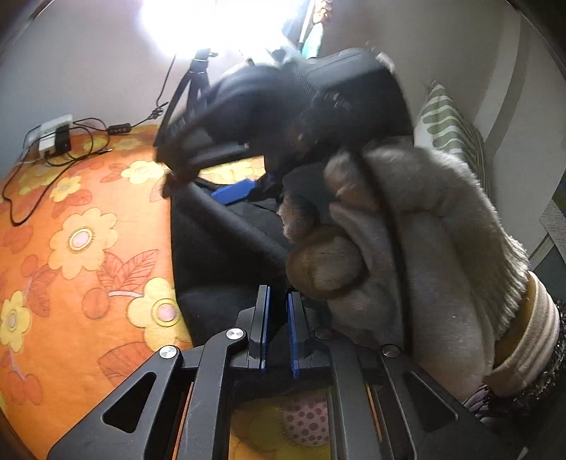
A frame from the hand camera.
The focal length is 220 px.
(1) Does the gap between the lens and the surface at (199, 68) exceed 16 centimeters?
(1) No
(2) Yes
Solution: (2) Yes
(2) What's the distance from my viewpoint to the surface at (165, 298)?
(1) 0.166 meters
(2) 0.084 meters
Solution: (1) 0.166 meters
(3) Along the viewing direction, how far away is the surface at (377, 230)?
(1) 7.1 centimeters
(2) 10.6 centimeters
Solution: (1) 7.1 centimeters
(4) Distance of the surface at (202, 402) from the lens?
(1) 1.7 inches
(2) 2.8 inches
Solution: (1) 1.7 inches
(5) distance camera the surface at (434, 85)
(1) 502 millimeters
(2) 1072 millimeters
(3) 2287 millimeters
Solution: (1) 502 millimeters
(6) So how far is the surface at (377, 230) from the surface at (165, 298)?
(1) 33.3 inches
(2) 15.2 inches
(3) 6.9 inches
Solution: (3) 6.9 inches
